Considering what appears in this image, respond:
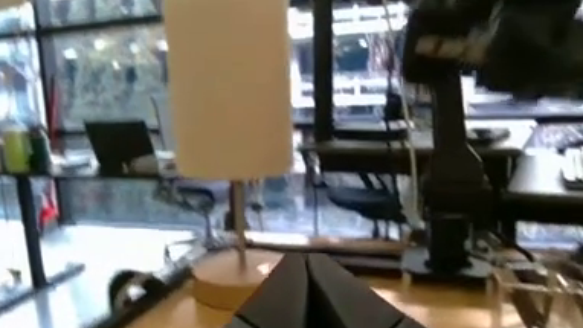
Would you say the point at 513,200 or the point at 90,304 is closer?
the point at 513,200

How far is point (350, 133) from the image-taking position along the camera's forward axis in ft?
3.759

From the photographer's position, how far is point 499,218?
891 millimetres

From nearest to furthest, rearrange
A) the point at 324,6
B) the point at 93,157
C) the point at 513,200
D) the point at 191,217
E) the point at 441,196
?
the point at 441,196 < the point at 513,200 < the point at 324,6 < the point at 93,157 < the point at 191,217

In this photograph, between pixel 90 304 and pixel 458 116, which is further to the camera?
pixel 90 304

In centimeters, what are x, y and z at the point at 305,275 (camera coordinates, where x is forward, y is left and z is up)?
(9.1, -0.3, -2.1)

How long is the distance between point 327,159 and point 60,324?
232.9 centimetres

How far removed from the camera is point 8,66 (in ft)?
12.055

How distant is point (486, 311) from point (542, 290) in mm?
111

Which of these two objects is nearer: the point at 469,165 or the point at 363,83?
the point at 469,165

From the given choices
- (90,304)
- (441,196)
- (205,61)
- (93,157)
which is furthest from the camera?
(90,304)

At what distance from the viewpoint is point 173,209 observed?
3.629 m

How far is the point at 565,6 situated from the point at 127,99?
3.496m

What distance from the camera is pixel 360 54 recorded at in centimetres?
295.2

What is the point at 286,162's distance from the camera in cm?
64.6

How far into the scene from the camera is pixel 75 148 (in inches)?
144.65

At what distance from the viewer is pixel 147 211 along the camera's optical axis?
3.704 metres

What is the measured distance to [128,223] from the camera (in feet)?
12.358

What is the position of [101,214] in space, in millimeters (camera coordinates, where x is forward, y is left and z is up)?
(3831, 1514, -400)

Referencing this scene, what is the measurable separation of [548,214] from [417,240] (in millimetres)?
250

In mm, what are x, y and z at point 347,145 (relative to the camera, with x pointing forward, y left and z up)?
(1074, -117, 38)

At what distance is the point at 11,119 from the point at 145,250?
147.7 cm

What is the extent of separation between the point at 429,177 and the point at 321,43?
51.3 cm
